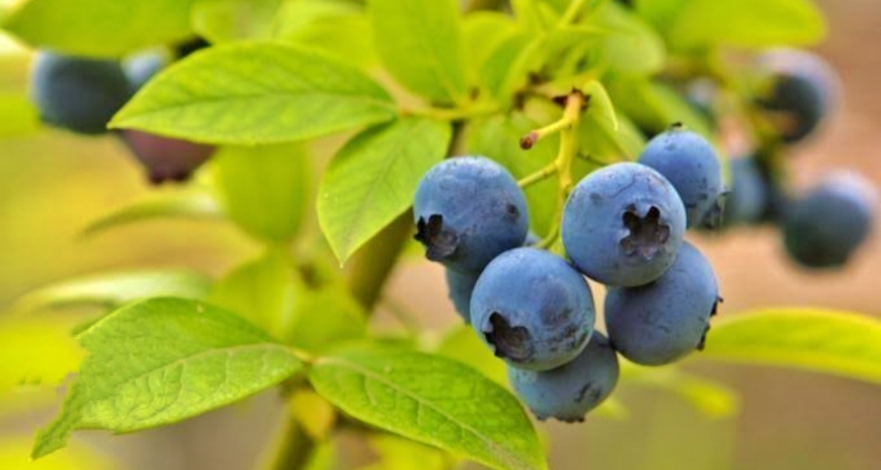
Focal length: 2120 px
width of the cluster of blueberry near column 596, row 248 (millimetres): 30
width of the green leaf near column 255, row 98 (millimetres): 13
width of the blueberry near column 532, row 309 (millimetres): 15
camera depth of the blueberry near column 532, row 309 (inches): 9.7
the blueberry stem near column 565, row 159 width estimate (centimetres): 0.2
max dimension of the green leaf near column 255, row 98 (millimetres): 35
